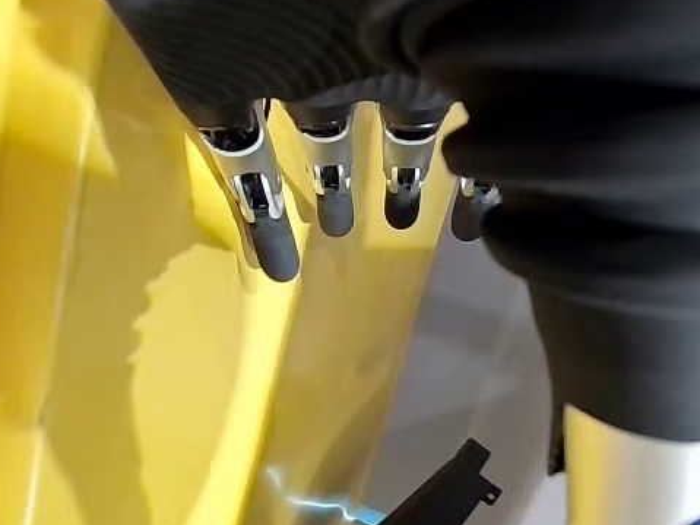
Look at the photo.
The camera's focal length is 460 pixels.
nearer to lens (the spot at pixel x=76, y=120 / the spot at pixel x=149, y=348): the spot at pixel x=76, y=120
depth of the spot at pixel x=243, y=304: 0.19 meters
point-to-point distance the spot at pixel x=76, y=120–the spot at pixel x=279, y=369: 0.16 meters
the spot at pixel x=138, y=157 range from camera: 0.12 meters
further back: the spot at pixel x=279, y=369 or the spot at pixel x=133, y=13: the spot at pixel x=279, y=369
camera depth of the spot at pixel x=276, y=359: 0.23 meters
3D dist the spot at pixel x=138, y=157 to the spot at pixel x=243, y=304: 0.08 meters
